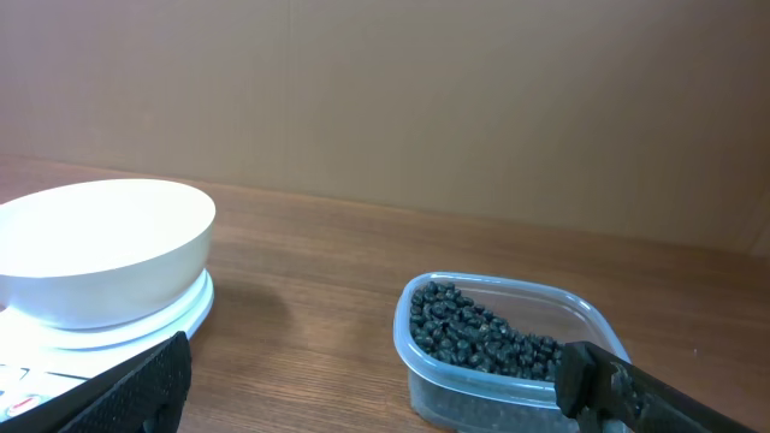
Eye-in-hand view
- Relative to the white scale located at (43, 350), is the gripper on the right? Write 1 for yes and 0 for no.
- 1
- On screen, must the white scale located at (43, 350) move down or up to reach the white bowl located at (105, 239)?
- Up
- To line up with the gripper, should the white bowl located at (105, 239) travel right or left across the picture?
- Right
